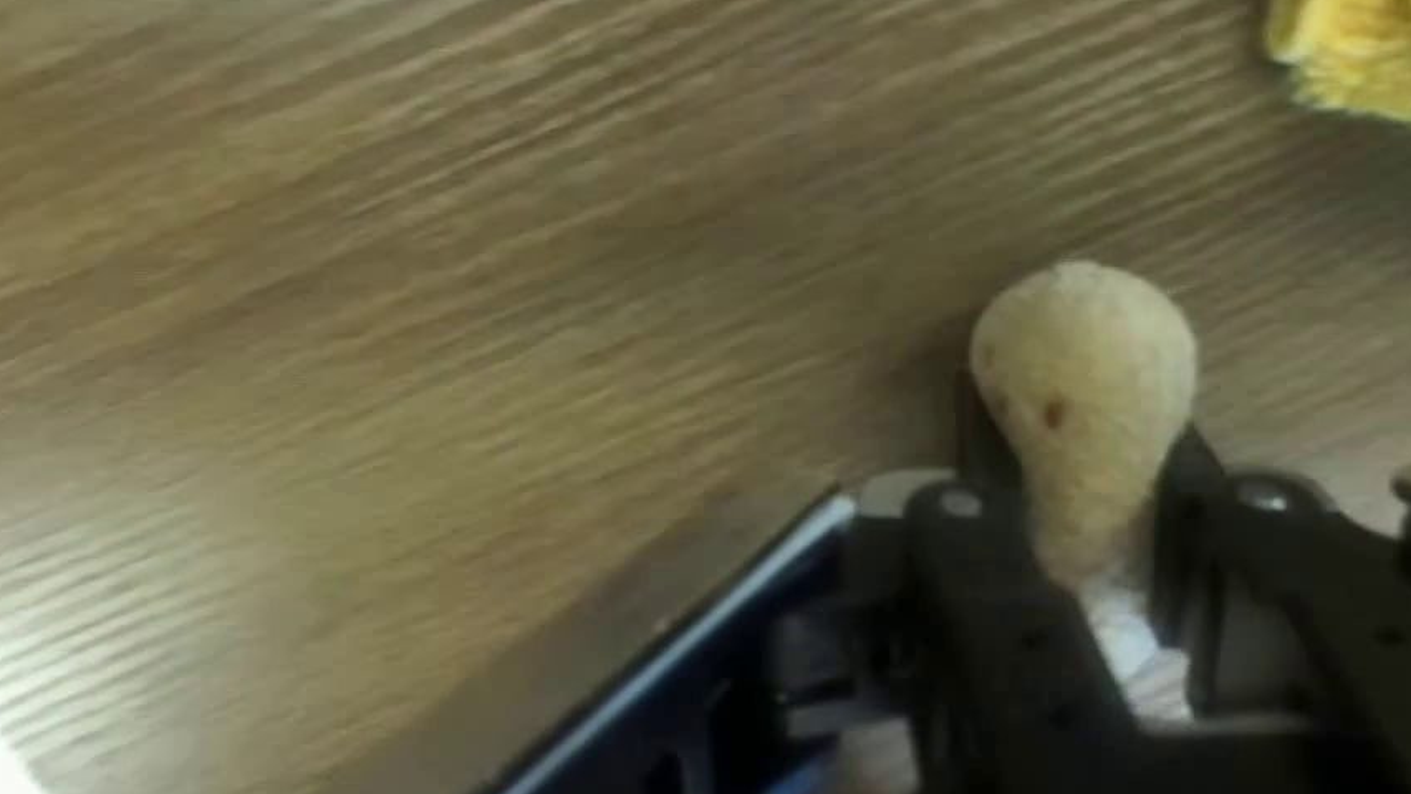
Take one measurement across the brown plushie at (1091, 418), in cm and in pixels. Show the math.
Physical span ≈ 2.5 cm
Endpoints: (1011, 449), (1197, 379)
Apparent span = √((1197 - 1011)² + (449 - 379)²) = 199 px
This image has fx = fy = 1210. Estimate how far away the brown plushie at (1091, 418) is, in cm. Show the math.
Depth = focal length · physical span / apparent span = 1210 · 2.5 / 199 = 15.2 cm
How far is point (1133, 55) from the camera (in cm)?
17.0
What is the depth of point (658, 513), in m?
0.179
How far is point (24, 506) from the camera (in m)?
0.168
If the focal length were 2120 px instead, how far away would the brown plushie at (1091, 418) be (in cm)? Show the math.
Depth = focal length · physical span / apparent span = 2120 · 2.5 / 199 = 26.6 cm
